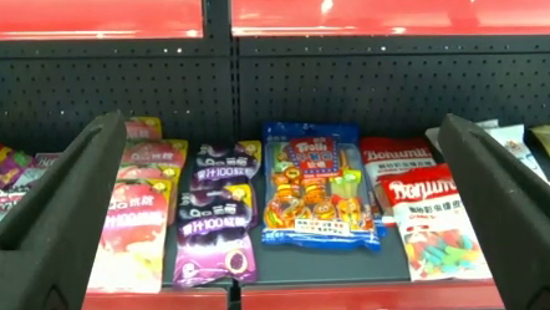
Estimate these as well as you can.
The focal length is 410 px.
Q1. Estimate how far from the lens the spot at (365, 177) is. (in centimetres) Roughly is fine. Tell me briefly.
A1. Looks like 65 cm.

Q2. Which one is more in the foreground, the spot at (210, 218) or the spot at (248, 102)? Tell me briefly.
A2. The spot at (210, 218) is closer.

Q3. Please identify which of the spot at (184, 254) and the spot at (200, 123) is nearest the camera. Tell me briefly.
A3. The spot at (184, 254) is closer to the camera.

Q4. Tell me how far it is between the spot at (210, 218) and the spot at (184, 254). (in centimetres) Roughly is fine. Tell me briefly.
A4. It's about 7 cm.

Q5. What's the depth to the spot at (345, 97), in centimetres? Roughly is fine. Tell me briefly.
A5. I'd say 69 cm.

